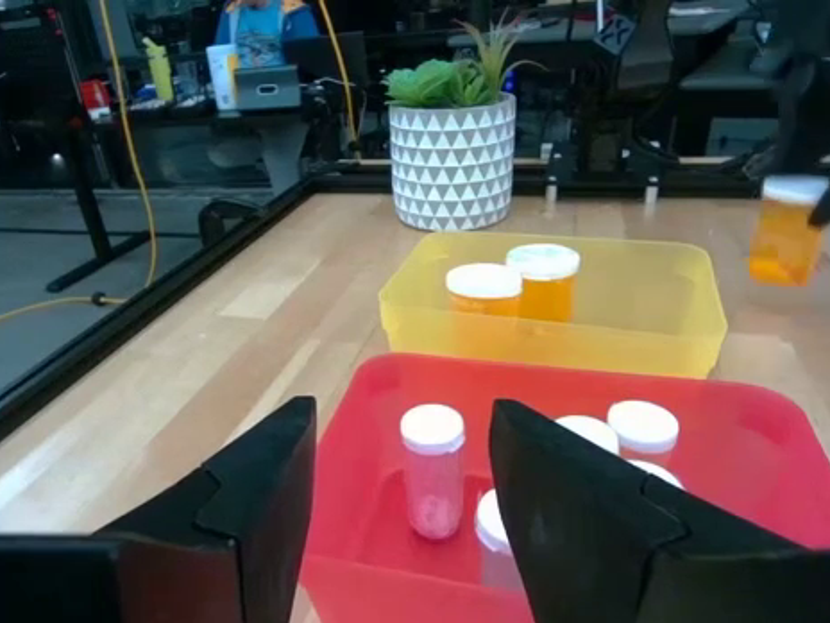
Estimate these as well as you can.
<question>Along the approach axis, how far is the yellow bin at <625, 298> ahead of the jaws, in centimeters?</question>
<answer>28.6 cm</answer>
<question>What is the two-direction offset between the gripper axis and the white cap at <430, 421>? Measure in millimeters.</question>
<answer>right: 22 mm, then down: 66 mm</answer>
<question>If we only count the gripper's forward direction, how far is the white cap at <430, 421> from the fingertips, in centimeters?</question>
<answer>12.2 cm</answer>
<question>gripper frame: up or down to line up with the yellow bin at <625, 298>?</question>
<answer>down</answer>
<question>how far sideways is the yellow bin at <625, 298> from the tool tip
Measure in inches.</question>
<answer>right: 6.9 in</answer>
